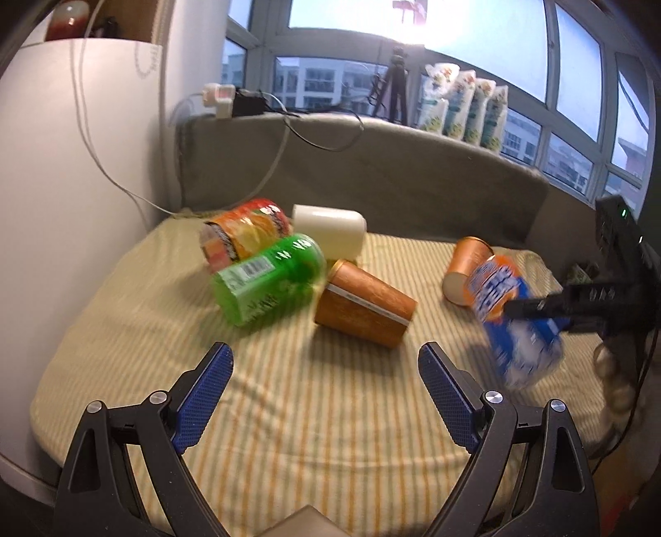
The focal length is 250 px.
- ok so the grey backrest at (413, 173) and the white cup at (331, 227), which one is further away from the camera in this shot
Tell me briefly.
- That's the grey backrest.
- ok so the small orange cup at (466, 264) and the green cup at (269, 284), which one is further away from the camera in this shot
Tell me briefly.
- That's the small orange cup.
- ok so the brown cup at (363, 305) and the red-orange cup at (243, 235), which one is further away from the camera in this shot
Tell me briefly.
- That's the red-orange cup.
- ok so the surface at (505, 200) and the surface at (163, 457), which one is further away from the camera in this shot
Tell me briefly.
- That's the surface at (505, 200).
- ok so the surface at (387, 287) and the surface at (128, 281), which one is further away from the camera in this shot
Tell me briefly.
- That's the surface at (128, 281).
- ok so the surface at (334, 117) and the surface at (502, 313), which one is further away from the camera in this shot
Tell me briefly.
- That's the surface at (334, 117).
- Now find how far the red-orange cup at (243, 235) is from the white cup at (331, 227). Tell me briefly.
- approx 11.1 cm
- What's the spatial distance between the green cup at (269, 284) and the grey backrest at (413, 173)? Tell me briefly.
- My estimate is 35.4 cm.
